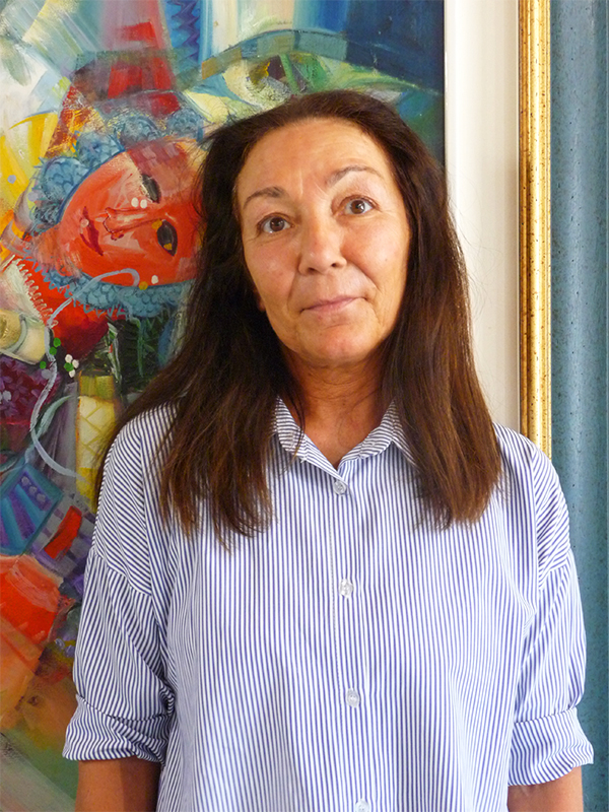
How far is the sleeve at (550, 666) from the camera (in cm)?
114.0
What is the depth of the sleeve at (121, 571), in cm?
114.0
